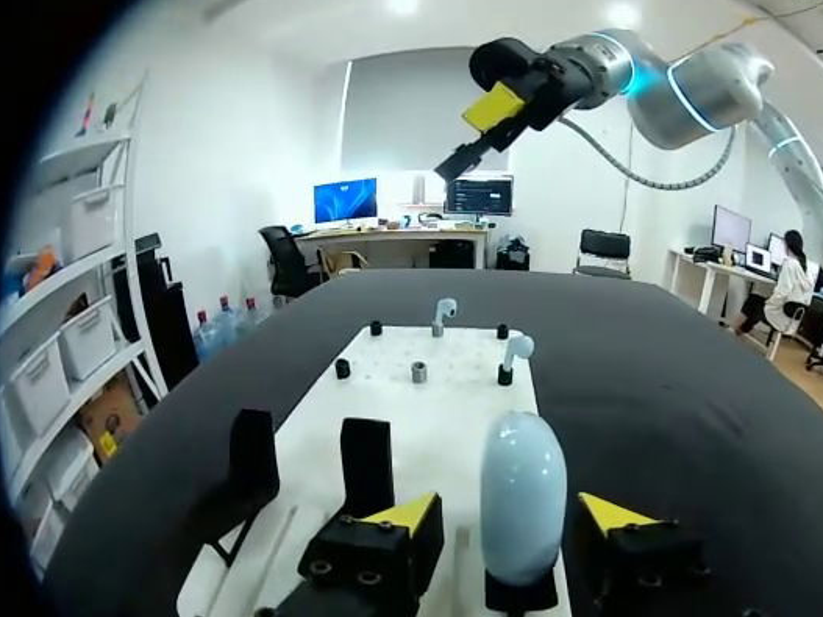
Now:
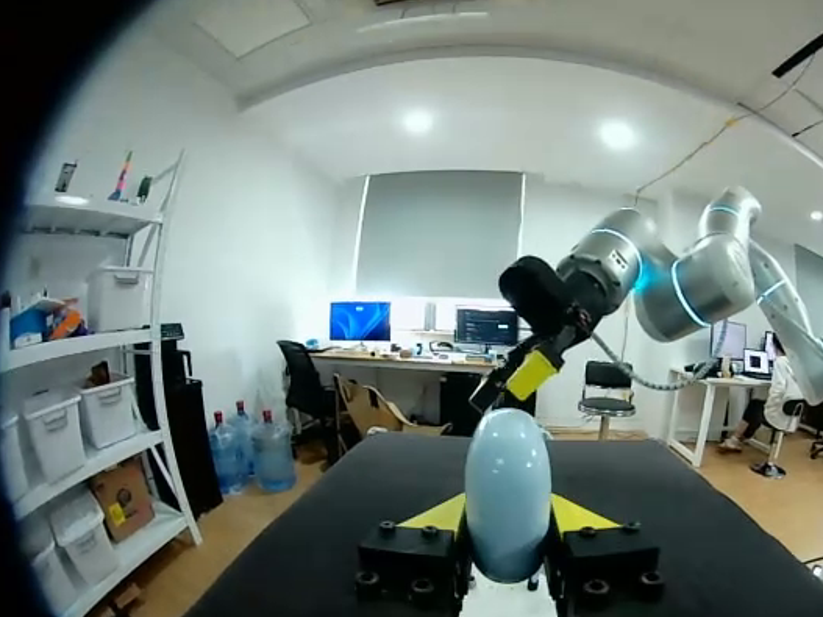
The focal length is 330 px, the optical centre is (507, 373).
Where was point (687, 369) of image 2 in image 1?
[687, 251]
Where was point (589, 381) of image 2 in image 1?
[584, 250]
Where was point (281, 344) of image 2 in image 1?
[263, 232]
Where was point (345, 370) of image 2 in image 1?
[331, 247]
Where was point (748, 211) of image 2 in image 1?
[758, 63]
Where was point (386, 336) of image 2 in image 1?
[373, 212]
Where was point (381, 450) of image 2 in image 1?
[350, 283]
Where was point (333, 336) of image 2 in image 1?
[318, 219]
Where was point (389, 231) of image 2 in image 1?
[374, 112]
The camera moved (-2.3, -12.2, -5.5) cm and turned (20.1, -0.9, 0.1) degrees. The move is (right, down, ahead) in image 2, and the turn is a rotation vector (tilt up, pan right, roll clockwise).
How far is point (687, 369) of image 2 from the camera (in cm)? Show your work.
In image 1: (687, 251)
Lens distortion: too large to triangulate
Depth by eye ≈ 226.4 cm
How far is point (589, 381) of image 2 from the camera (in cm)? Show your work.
In image 1: (584, 250)
Lens distortion: too large to triangulate
Depth by eye ≈ 207.0 cm
